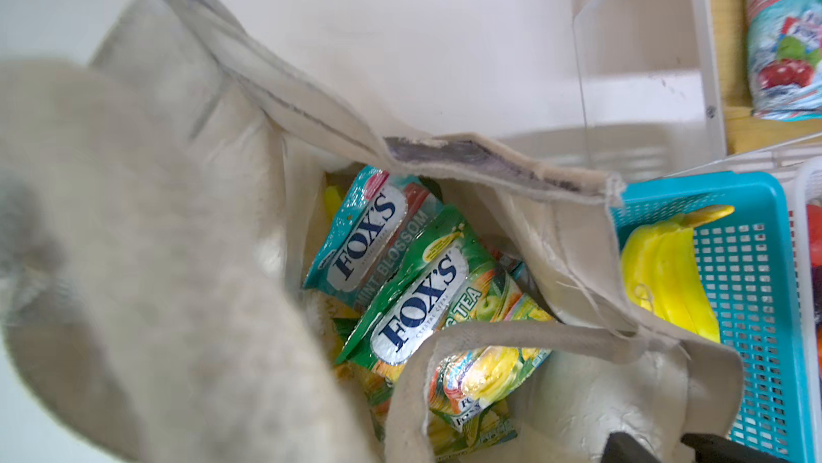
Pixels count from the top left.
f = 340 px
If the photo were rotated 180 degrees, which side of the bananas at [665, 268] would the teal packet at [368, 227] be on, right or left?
Right.

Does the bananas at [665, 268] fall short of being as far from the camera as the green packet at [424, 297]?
No.

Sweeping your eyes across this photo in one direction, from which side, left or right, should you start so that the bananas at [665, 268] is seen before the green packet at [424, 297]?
Right.

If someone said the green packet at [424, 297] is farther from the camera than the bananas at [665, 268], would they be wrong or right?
Wrong.

